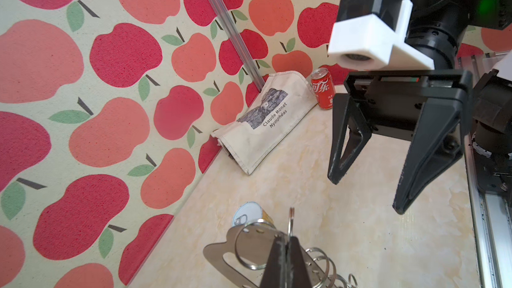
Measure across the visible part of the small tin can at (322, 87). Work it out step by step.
Actual size ~ 12.3 cm
Edges: (318, 68), (328, 108)
Size in pixels = sqrt((328 - 318)**2 + (108 - 68)**2) = 41 px
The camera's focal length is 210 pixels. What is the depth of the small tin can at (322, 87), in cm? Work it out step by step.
Depth = focal length * actual size / size in pixels = 210 * 12.3 / 41 = 63.0 cm
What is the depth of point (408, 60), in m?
0.15
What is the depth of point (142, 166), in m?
0.61
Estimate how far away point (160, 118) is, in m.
0.65
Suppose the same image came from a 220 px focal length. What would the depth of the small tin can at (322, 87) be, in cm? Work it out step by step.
Depth = focal length * actual size / size in pixels = 220 * 12.3 / 41 = 66.0 cm
